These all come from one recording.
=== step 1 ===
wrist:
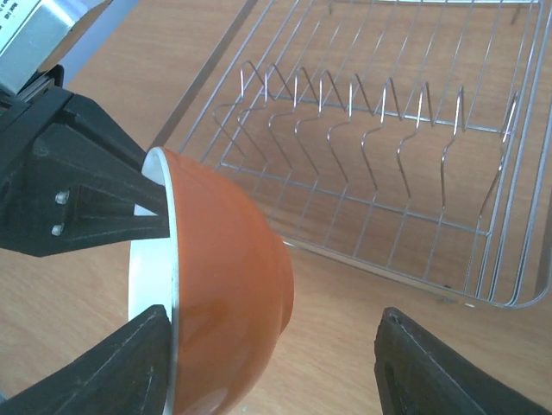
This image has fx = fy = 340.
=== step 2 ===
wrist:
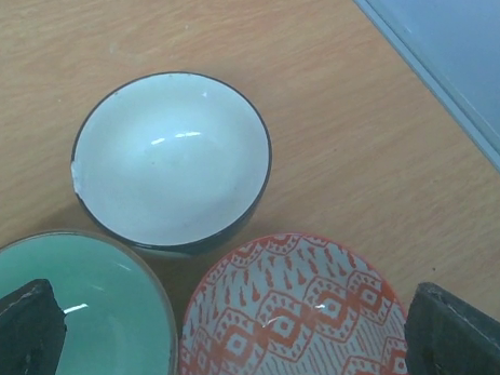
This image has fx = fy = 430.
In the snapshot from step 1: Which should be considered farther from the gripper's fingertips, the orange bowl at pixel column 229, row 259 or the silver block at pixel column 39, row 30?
silver block
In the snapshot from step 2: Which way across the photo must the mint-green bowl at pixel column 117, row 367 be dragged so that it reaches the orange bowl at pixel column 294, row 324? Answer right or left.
right
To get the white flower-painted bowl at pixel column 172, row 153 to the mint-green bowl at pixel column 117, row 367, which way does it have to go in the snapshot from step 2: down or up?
down
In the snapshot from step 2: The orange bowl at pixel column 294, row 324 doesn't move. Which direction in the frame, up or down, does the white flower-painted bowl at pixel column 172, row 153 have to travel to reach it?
down
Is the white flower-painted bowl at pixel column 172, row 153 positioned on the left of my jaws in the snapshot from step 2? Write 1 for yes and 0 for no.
1
